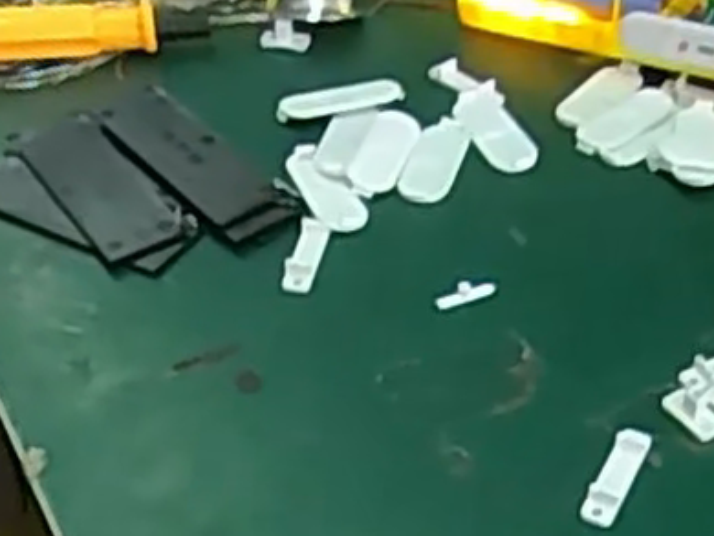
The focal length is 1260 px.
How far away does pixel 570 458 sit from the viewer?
1.207ft

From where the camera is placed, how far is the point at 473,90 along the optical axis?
1.702ft

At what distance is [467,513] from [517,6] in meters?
0.266

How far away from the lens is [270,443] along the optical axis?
1.256 feet

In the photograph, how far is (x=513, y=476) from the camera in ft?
1.204

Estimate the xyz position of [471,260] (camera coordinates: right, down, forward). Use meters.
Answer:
(0.040, -0.003, 0.441)

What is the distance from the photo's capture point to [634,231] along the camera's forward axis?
45.3cm

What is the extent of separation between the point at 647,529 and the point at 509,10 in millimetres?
272

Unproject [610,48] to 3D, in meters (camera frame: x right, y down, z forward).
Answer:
(0.106, -0.092, 0.529)

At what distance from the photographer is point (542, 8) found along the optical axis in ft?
1.787

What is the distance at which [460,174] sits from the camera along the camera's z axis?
0.481 m

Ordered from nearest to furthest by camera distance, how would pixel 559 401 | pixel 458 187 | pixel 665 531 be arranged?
pixel 665 531
pixel 559 401
pixel 458 187

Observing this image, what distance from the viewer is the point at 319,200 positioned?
1.537 feet

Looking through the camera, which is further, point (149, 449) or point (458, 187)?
point (458, 187)

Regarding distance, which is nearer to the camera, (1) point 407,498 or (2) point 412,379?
(1) point 407,498

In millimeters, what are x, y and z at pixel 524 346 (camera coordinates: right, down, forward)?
(55, 26, 409)

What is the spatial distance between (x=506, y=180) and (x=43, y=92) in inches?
7.72

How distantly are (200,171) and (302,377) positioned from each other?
4.43 inches

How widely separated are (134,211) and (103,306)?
0.137ft

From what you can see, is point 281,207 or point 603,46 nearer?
point 281,207

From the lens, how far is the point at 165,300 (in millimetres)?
439

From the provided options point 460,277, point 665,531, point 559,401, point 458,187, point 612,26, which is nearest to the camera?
point 665,531

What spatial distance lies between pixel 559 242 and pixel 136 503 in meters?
0.179
